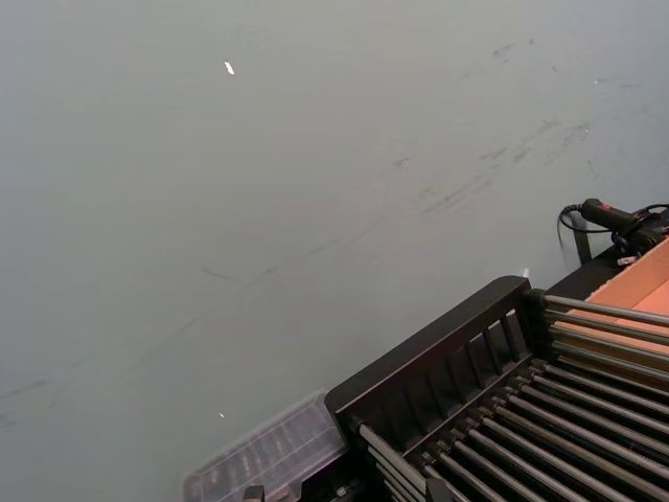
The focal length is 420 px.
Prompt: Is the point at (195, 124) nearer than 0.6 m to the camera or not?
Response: yes

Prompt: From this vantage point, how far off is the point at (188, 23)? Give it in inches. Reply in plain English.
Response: The point at (188, 23) sits 12.7 in from the camera.

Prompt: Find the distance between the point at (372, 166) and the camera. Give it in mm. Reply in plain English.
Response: Measured from the camera, the point at (372, 166) is 428 mm away.

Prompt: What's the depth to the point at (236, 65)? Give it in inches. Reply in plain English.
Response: The point at (236, 65) appears at a camera distance of 13.6 in.

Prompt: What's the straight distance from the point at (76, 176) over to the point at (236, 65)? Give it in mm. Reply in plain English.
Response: The point at (236, 65) lies at a distance from the point at (76, 176) of about 162 mm.

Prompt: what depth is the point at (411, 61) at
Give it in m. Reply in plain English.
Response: Looking through the camera, the point at (411, 61) is about 0.406 m away.

